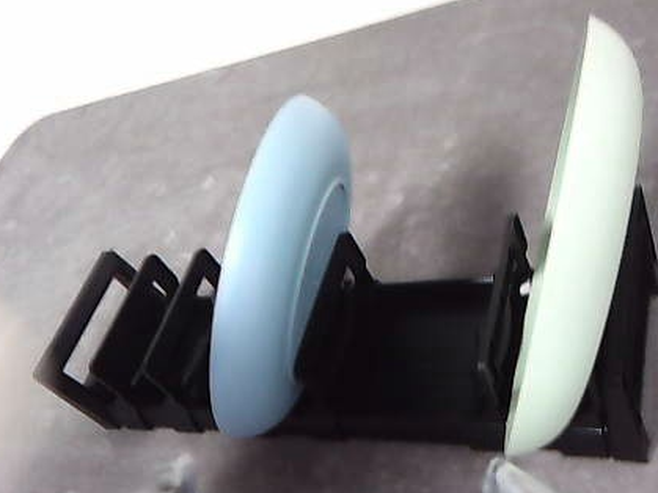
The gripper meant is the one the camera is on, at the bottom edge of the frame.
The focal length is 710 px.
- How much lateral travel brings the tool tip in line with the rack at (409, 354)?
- 4.3 centimetres to the right
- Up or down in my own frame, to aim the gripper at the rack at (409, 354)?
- Down
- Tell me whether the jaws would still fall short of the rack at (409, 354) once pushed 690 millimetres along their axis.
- No
